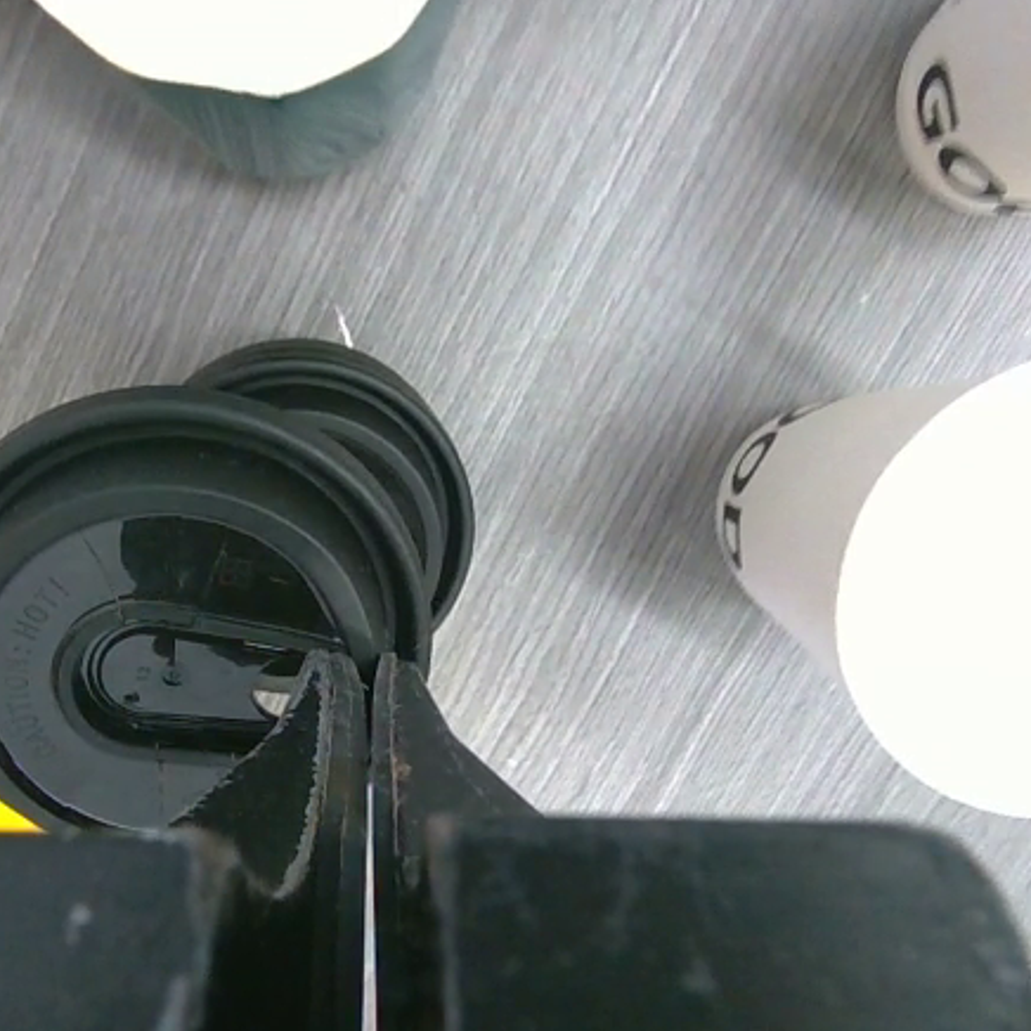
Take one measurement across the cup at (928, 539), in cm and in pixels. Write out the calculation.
Real span ≈ 7.4 cm
Opposite edges: (928, 388), (928, 783)
Span in the image = 783 − 388 = 395 px
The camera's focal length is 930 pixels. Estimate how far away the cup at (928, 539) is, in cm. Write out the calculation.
Depth = focal length × real span ÷ span in the image = 930 × 7.4 ÷ 395 = 17.4 cm
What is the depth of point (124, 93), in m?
0.25
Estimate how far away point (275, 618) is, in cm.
14.8
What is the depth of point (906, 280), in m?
0.26
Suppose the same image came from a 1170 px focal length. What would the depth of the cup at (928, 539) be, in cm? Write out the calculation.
Depth = focal length × real span ÷ span in the image = 1170 × 7.4 ÷ 395 = 21.9 cm
